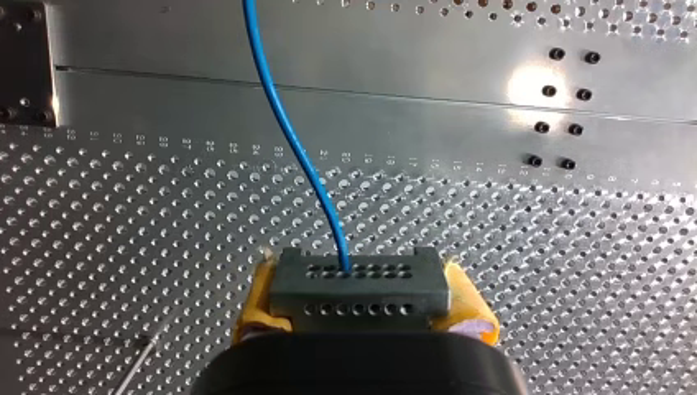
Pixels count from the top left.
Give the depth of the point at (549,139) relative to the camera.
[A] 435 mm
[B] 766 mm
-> [A] 435 mm
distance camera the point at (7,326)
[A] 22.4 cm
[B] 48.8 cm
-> [B] 48.8 cm
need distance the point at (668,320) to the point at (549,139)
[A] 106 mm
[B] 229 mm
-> [B] 229 mm
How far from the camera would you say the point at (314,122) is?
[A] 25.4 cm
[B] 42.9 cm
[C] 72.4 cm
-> [B] 42.9 cm
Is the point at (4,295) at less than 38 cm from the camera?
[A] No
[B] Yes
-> [A] No
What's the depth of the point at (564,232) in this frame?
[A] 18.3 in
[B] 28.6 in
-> [A] 18.3 in
